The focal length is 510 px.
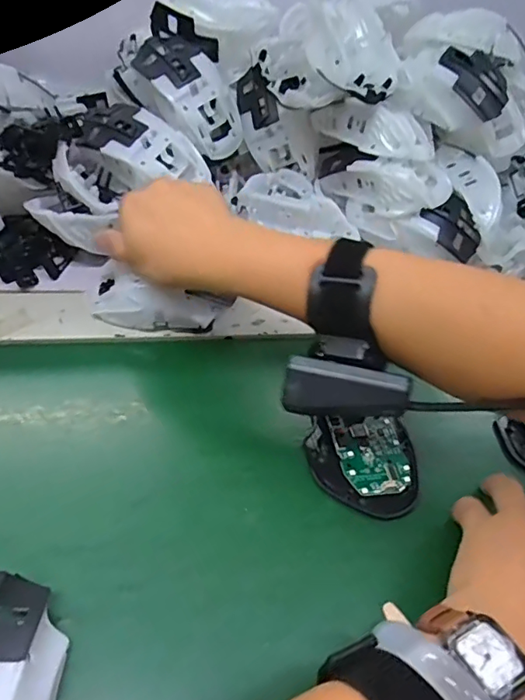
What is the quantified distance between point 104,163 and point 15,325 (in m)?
0.15

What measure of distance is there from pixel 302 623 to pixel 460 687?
0.11 metres

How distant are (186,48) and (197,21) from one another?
0.03 meters

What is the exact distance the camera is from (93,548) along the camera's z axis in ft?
0.90

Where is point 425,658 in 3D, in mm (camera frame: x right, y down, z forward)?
(57, 108, 180)

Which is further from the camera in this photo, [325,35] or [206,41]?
[206,41]

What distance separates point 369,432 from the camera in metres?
0.34

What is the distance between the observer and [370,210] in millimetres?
441

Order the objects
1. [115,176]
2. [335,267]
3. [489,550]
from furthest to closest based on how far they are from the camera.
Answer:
1. [115,176]
2. [335,267]
3. [489,550]

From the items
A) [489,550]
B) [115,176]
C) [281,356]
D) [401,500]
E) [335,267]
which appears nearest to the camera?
[489,550]

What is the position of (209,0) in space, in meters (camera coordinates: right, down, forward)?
(-0.045, -0.296, 0.435)

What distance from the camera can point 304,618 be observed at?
0.27 metres

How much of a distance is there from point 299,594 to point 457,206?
334 mm

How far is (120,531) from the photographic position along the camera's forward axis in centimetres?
28.4

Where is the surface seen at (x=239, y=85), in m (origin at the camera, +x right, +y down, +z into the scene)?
(-0.021, -0.242, 0.471)

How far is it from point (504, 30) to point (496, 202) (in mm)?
142

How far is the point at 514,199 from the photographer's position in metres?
0.49

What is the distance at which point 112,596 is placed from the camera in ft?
0.85

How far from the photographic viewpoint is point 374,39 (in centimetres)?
42.6

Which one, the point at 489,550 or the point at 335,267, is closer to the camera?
the point at 489,550

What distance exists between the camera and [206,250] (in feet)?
0.98

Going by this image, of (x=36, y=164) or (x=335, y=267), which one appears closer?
(x=335, y=267)

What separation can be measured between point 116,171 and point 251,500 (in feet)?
0.94
